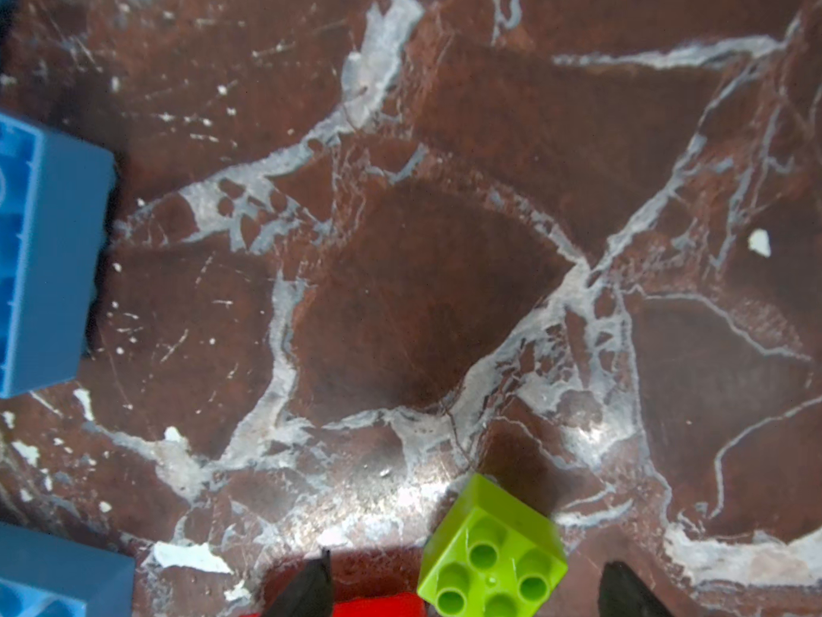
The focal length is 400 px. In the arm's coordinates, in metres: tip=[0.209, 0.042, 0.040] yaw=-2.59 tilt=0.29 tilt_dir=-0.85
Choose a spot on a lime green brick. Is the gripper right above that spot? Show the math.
Lime green brick: pixel (493, 568)
Spot straight below the gripper: (466, 534)
Offset right in the picture ≈ 0.007 m
Offset up in the picture ≈ -0.007 m
Picture right, in the arm's axes = (cos(yaw), sin(yaw)) = (cos(-2.59), sin(-2.59)) = (-0.852, -0.524)
Picture up, in the arm's axes = (-sin(yaw), cos(yaw)) = (0.524, -0.852)
Move = offset right × picture right + offset up × picture up = 0.007 × (-0.852, -0.524) + (-0.007) × (0.524, -0.852) = (-0.010, 0.002) m
Target = tip + move = (0.209, 0.042) + (-0.010, 0.002) = (0.199, 0.044) m
Length of the move = √((-0.010)² + 0.002²) = 0.010 m
Lined up (within 0.02 m)? 0.010 < 0.02, so yes
